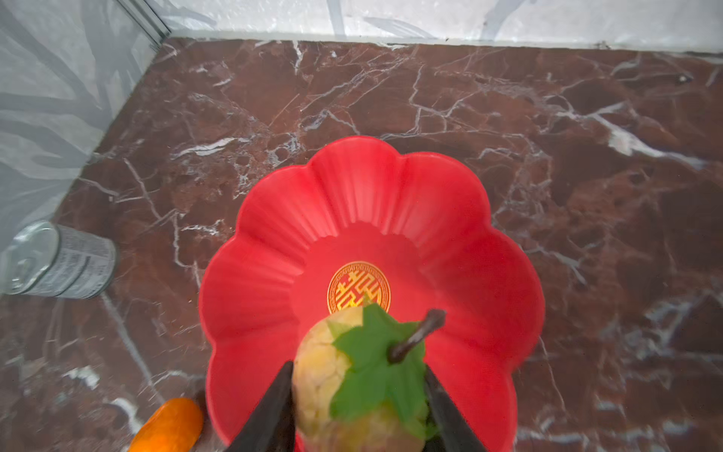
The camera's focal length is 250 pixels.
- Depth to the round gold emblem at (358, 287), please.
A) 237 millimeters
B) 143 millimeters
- A)
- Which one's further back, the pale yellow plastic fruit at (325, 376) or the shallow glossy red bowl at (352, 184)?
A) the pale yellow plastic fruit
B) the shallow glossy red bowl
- B)
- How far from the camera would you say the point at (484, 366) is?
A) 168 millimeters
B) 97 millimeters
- A)
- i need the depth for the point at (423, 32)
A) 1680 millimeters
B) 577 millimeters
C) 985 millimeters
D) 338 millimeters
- D)
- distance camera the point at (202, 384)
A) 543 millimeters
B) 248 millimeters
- B)
